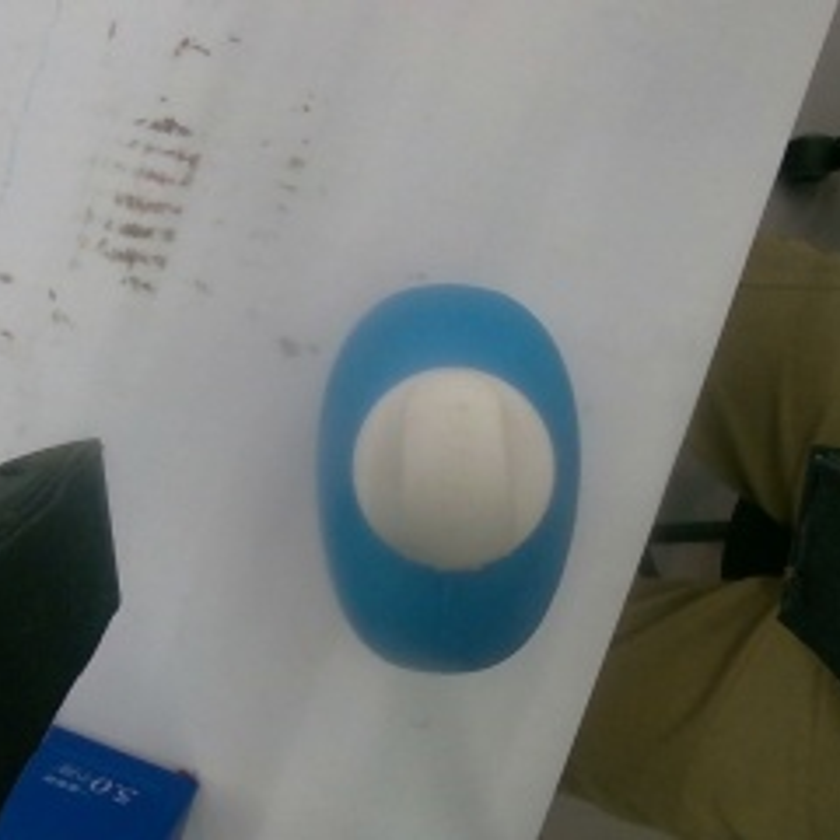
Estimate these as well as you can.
Input: With the gripper opened to 5 cm, will the cream-white round cap fit between the fingers? Return a boolean.
Output: true
Input: what is distance of the cream-white round cap to the camera
Answer in centimeters.
Output: 11.7
